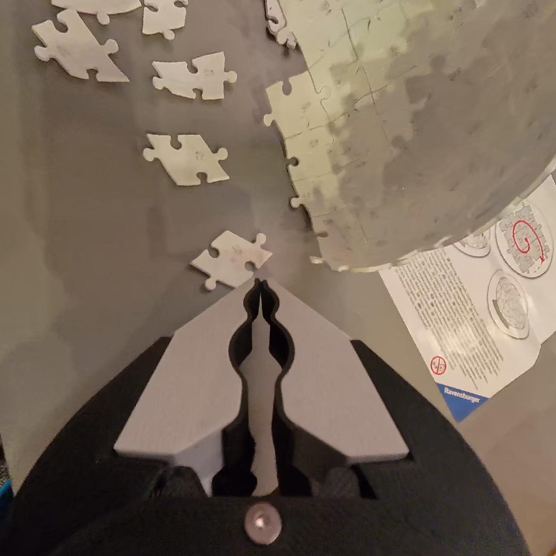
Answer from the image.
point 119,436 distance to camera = 0.06 meters
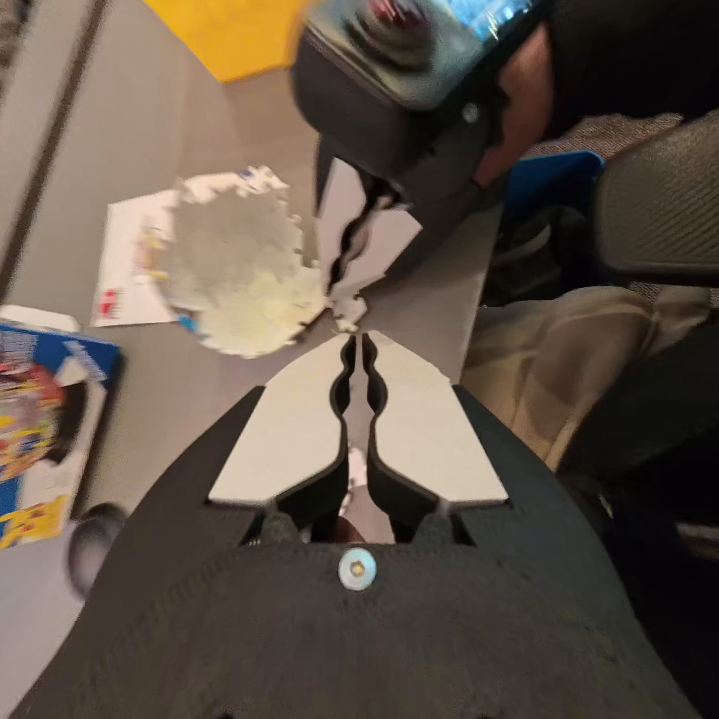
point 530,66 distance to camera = 0.14 meters
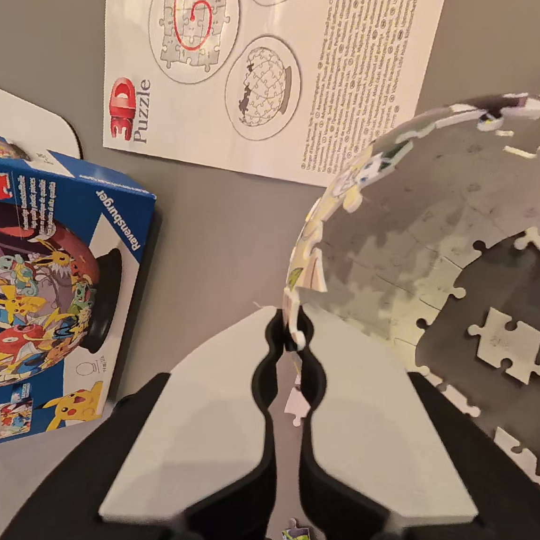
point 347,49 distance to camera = 0.22 meters
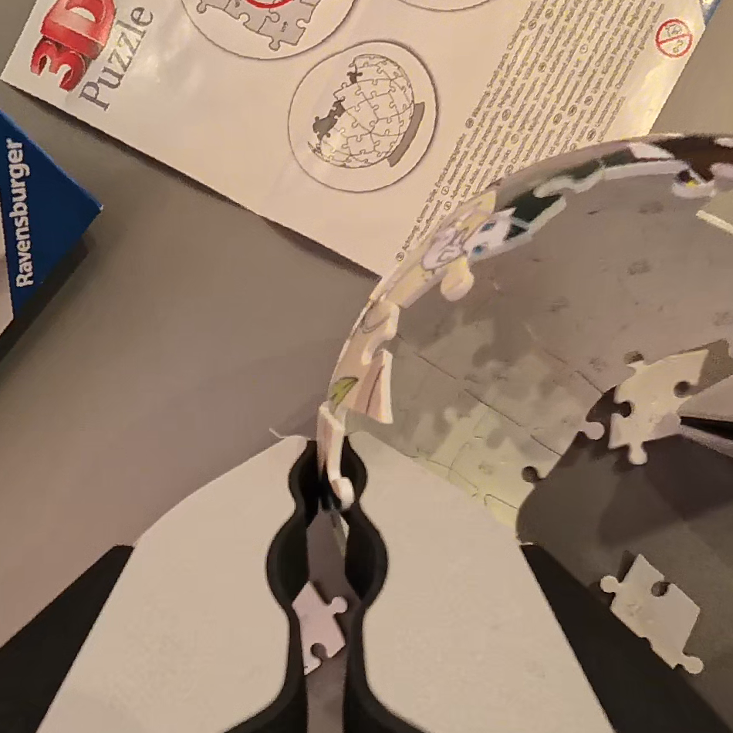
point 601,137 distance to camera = 0.23 meters
